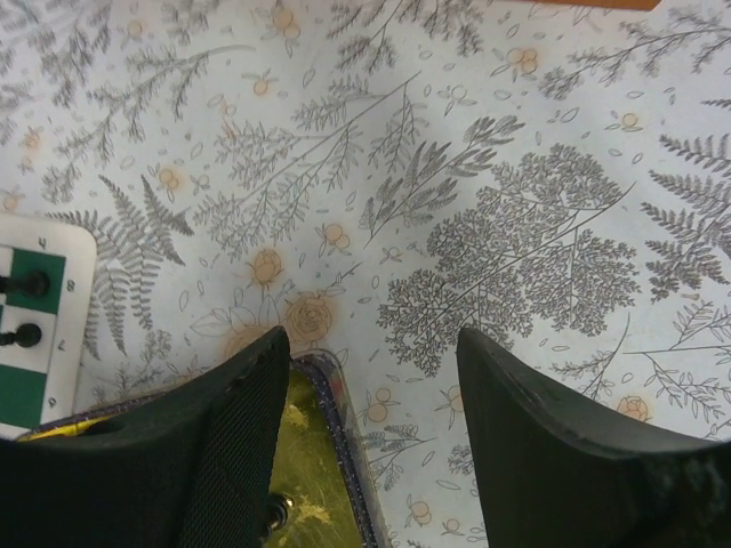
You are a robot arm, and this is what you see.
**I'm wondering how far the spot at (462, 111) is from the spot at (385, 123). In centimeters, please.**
~4.4 cm

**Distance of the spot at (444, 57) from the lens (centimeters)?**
~28.1 cm

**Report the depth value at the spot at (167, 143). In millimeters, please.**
~303 mm

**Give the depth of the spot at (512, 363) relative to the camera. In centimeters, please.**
~11.1 cm

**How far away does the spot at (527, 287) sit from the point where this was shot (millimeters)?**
~273 mm

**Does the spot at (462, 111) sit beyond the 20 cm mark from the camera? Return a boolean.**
true

